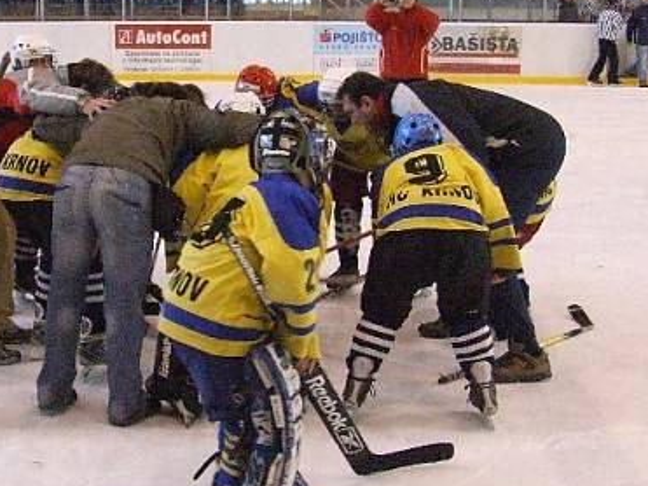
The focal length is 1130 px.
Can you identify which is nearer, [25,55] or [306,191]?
[306,191]

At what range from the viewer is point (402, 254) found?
13.8 feet

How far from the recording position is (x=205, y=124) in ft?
14.1

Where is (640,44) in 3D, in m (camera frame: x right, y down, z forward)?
(4.88, -3.09, 17.98)

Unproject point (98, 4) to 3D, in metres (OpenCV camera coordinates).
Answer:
(-3.71, -3.94, 18.24)

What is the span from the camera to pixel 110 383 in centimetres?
423

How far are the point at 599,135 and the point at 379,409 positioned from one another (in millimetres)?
8564

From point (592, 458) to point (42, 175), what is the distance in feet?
7.96

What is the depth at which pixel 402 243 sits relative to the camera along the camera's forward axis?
4.20 m

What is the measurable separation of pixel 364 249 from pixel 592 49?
495 inches

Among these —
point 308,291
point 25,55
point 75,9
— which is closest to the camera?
point 308,291

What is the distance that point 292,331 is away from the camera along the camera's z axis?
3.07 m

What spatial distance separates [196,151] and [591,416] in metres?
1.84

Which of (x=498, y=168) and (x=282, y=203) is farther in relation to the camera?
(x=498, y=168)

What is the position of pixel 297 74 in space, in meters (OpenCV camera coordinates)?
(-0.43, -2.73, 18.18)

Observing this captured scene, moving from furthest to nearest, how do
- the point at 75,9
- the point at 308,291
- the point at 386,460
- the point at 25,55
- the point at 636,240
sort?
the point at 75,9 > the point at 636,240 > the point at 25,55 > the point at 386,460 > the point at 308,291

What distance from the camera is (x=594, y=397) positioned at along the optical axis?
15.4ft

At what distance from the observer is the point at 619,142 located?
1192cm

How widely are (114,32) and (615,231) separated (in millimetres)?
12149

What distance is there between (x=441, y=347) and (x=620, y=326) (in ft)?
3.09

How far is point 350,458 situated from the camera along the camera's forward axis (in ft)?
11.7

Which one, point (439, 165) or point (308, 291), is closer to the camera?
point (308, 291)

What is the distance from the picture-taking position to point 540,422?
440 cm
